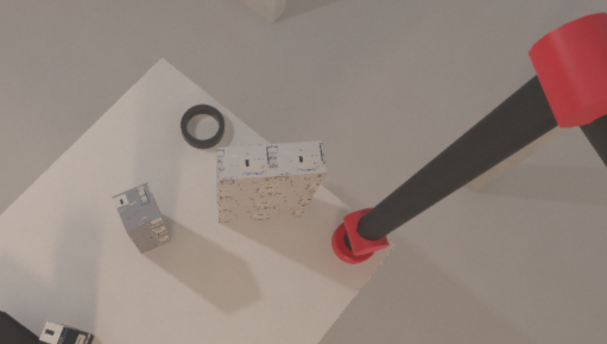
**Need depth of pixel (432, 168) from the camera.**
~30.1 in

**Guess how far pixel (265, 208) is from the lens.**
~42.9 in

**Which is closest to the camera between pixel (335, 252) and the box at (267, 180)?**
The box at (267, 180)

